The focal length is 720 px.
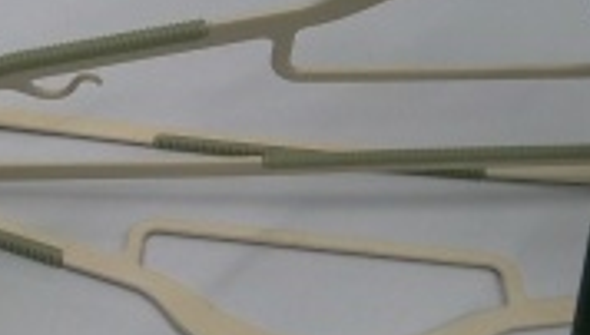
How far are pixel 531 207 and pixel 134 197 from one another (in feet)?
0.565

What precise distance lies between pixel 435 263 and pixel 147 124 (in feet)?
0.471

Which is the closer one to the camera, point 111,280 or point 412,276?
point 111,280

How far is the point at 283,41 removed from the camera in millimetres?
262

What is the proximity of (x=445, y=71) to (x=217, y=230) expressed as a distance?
162 millimetres

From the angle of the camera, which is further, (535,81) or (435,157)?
(535,81)

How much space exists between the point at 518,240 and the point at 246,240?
0.114 metres

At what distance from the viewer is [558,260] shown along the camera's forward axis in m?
0.308

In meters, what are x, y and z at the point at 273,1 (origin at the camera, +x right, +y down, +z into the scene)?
(-0.014, -0.095, 0.423)

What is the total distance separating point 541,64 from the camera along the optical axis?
1.337ft

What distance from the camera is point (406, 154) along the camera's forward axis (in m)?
0.335

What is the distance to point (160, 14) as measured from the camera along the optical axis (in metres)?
0.401

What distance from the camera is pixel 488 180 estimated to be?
0.337m

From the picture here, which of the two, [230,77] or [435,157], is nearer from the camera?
[435,157]

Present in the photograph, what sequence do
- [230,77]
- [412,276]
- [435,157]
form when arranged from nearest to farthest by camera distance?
[412,276] → [435,157] → [230,77]

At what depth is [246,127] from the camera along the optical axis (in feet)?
1.120

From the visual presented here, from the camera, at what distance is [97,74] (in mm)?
355

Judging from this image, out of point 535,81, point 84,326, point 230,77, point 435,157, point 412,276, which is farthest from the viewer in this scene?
point 535,81

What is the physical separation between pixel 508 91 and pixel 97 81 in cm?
20.9

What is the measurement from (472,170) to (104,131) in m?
0.167

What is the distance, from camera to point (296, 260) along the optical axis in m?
0.288

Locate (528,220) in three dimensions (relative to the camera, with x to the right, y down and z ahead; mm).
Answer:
(98, 23, 322)

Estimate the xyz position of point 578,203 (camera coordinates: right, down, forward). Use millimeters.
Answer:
(122, 17, 333)
